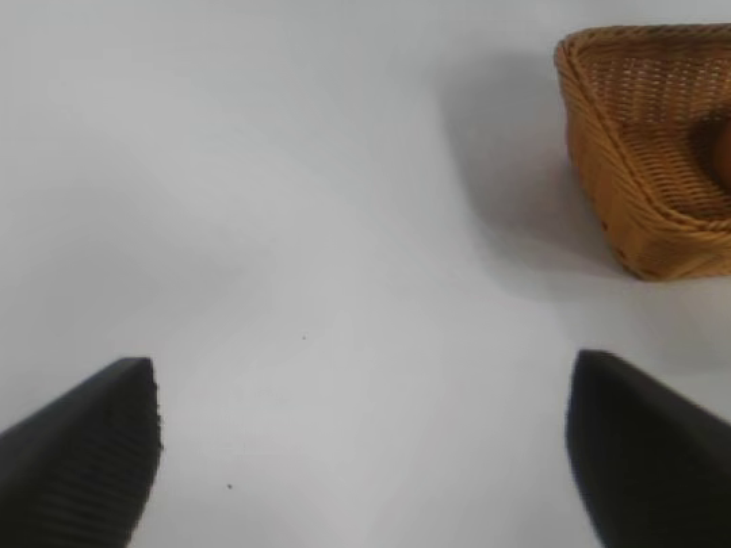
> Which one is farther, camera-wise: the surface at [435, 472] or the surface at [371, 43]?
surface at [371, 43]
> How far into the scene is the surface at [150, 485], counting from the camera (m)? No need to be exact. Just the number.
0.12
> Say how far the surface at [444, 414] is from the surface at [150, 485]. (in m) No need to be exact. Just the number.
0.29
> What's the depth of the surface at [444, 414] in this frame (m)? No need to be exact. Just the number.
0.40
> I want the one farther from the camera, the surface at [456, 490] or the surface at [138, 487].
surface at [456, 490]
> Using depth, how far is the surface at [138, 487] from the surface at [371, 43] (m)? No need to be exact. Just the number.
0.55
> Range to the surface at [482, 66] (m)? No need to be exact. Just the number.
0.60
